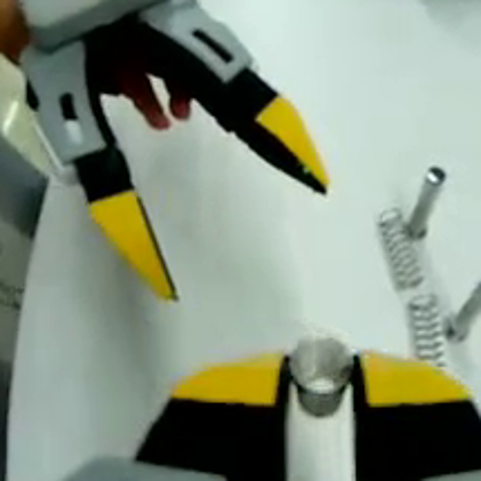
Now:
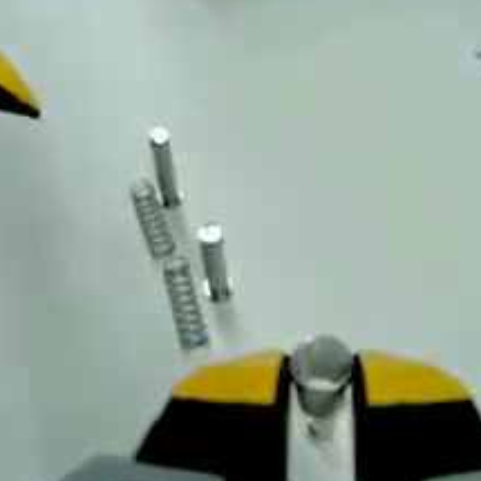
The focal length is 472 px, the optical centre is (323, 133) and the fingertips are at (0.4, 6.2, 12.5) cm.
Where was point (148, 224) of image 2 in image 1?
[395, 253]
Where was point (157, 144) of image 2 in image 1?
[431, 181]
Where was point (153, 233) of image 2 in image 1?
[398, 262]
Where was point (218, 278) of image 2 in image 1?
[462, 321]
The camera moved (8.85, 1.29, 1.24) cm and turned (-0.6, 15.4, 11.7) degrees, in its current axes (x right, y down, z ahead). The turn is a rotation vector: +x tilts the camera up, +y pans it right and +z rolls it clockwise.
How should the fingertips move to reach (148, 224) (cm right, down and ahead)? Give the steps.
In image 1: (395, 253)
Lens distortion: too large to triangulate
Depth ≈ 27.3 cm
Right of the camera ≈ -10.7 cm
Down from the camera ≈ 5.6 cm
Offset = (right, down, depth) - fingertips = (-10.7, 5.6, 27.3) - (0.4, 6.2, 12.5) = (-11.1, -0.6, 14.8) cm
Is that point where the fingertips would close? no
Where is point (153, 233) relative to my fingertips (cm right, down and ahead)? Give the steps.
In image 1: (398, 262)
Lens distortion: too large to triangulate
Depth ≈ 26.9 cm
Right of the camera ≈ -10.3 cm
Down from the camera ≈ 6.1 cm
Offset = (right, down, depth) - fingertips = (-10.3, 6.1, 26.9) - (0.4, 6.2, 12.5) = (-10.7, -0.1, 14.4) cm
Is that point where the fingertips would close? no
